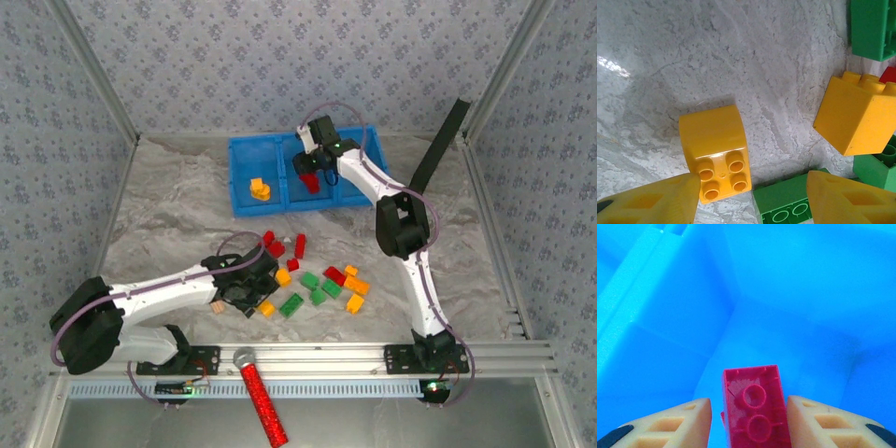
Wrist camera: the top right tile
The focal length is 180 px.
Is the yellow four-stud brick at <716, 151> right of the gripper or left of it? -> Left
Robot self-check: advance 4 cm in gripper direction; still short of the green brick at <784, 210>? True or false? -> False
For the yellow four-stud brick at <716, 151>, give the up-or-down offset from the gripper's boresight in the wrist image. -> Up by 1.6 cm
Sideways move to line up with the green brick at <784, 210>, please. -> Right by 2.4 cm
